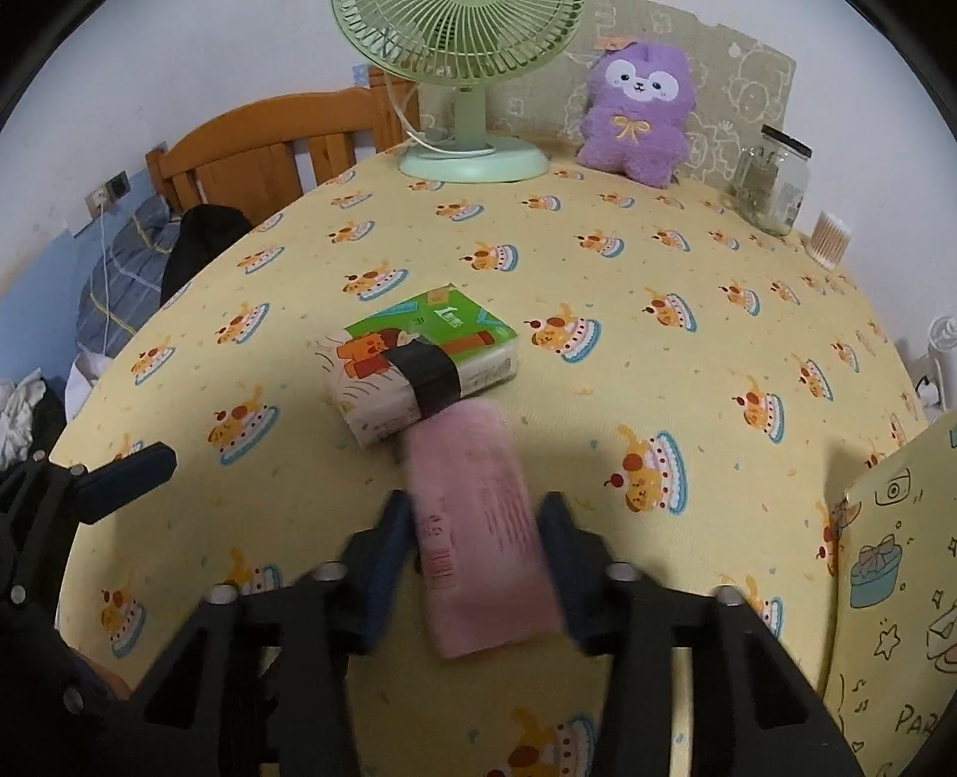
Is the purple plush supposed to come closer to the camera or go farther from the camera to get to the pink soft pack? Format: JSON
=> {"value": "closer"}
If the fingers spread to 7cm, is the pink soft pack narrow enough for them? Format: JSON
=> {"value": true}
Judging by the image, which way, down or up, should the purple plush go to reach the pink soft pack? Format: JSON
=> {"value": "down"}
